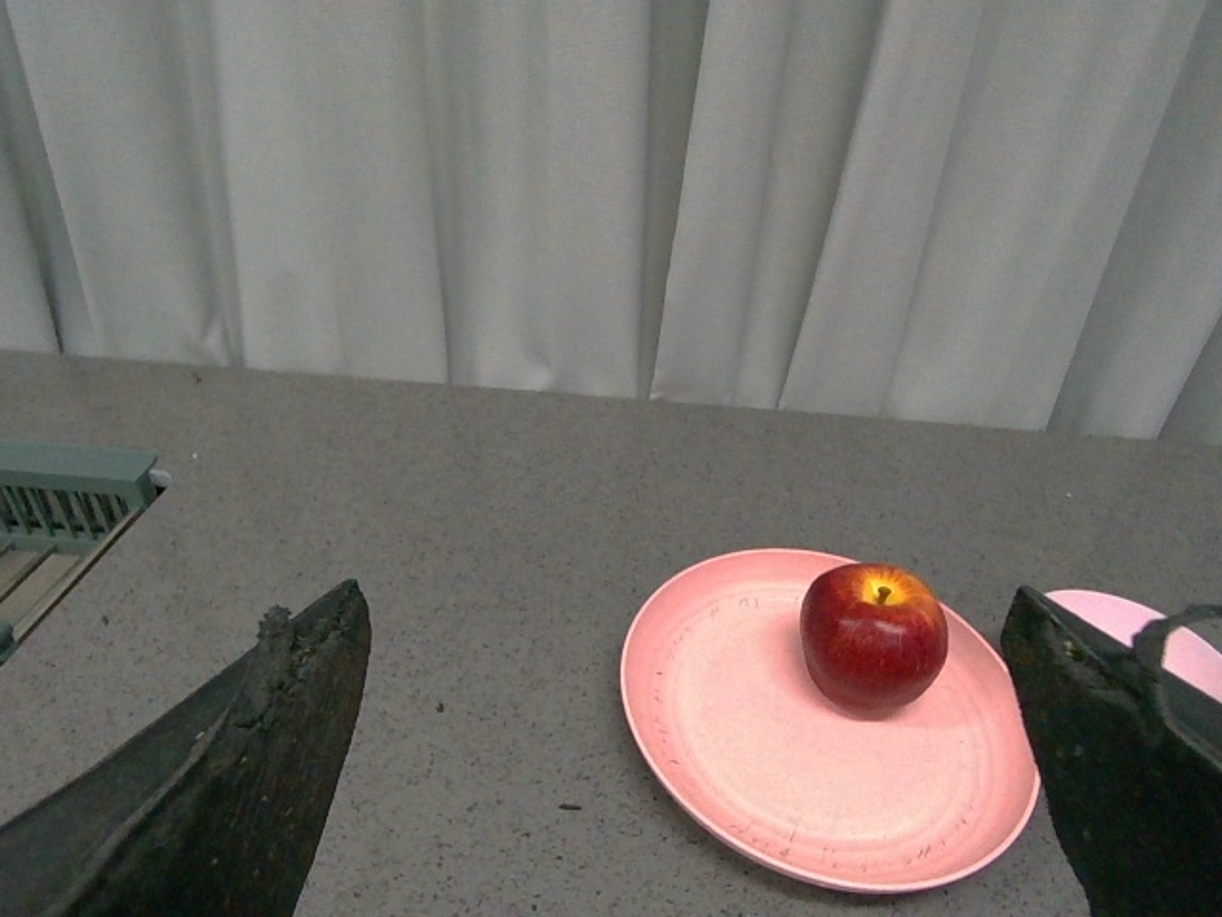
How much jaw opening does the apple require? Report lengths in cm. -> 7.6
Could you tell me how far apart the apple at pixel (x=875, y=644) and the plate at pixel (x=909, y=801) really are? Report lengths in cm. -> 8.2
